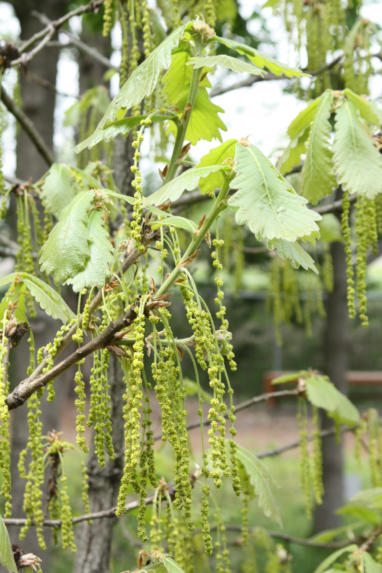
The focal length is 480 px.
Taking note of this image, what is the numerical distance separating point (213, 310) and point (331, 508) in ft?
16.7

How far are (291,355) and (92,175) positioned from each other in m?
8.90

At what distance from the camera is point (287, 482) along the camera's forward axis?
21.0ft

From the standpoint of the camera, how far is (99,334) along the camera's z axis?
101cm

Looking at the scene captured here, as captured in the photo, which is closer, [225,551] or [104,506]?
[225,551]

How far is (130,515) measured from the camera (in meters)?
5.30

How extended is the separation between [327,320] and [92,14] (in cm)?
319

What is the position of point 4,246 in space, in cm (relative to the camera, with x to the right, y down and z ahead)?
(-195, -42, 507)

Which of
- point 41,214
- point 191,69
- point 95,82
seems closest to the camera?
point 191,69

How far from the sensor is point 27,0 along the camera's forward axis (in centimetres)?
352

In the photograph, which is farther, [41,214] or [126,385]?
[41,214]

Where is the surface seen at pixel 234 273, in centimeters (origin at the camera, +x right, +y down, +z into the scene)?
(44, -13, 486)

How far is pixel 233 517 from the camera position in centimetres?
297

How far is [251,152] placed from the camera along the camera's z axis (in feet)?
3.10

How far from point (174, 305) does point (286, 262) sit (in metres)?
6.92

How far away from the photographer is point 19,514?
2916 mm

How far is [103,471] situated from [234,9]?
2.76 meters

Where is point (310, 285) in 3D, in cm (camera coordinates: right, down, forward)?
(97, -1, 394)

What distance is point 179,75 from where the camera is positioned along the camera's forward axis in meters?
1.22

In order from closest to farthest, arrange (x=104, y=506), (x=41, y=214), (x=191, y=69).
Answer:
(x=191, y=69) → (x=104, y=506) → (x=41, y=214)

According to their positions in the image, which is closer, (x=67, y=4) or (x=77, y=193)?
(x=77, y=193)

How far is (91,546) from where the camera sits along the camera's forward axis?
190cm

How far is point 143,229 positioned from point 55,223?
165cm
